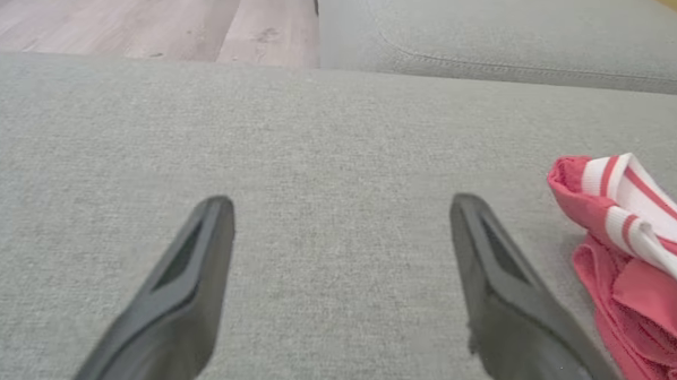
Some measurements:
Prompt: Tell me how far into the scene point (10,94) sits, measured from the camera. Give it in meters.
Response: Around 0.343 meters.

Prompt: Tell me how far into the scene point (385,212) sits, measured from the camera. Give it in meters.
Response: Around 0.263 meters.

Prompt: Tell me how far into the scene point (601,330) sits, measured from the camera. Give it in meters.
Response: Around 0.212 meters.

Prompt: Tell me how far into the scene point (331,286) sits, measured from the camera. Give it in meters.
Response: Around 0.222 meters.

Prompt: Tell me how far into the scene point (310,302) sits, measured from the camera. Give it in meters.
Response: Around 0.214 meters.

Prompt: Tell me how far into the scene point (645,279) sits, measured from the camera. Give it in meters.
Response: Around 0.202 meters.

